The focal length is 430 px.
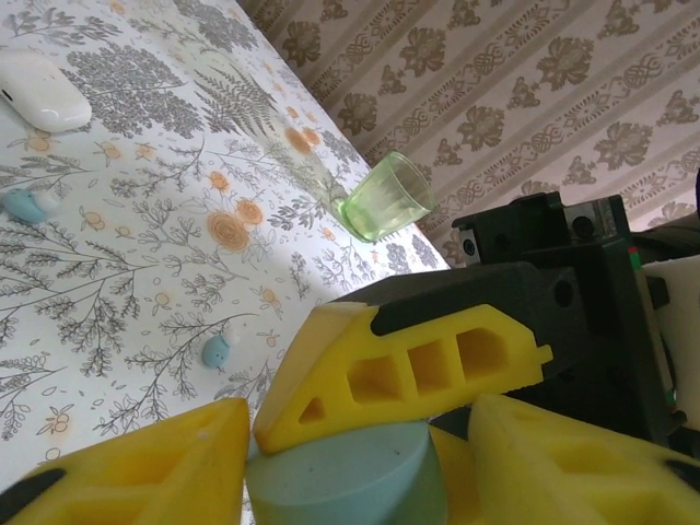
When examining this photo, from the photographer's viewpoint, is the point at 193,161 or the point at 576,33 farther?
the point at 576,33

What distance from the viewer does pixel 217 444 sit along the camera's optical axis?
0.237 feet

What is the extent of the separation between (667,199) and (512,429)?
2.239 ft

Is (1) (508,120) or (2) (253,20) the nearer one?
(1) (508,120)

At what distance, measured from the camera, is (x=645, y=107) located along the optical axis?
1.847 feet

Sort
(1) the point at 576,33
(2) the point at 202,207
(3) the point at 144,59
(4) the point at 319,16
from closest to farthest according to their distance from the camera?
(2) the point at 202,207 < (3) the point at 144,59 < (1) the point at 576,33 < (4) the point at 319,16

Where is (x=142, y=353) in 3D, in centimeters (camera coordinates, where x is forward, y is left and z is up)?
(25.7, 12.8, -5.5)

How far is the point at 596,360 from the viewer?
0.338 feet

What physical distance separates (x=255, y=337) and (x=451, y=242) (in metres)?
0.48

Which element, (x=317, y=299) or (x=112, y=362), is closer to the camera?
(x=112, y=362)

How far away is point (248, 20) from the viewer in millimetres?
623

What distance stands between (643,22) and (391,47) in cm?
32.5

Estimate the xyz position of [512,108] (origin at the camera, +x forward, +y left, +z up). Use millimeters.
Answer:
(614, -230, 224)

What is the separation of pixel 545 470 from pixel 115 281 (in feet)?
0.90

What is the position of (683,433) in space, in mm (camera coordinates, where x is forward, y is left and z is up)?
(105, -82, -43)

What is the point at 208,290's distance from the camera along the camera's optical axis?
317 millimetres

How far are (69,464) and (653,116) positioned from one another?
27.83 inches

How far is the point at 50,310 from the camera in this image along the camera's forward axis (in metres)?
0.23

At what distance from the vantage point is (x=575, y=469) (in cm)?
6.7

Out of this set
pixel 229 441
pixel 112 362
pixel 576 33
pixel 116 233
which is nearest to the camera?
pixel 229 441

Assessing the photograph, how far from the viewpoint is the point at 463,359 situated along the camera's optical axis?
3.78 inches

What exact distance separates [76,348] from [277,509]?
212 millimetres

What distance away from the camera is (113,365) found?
9.49 inches
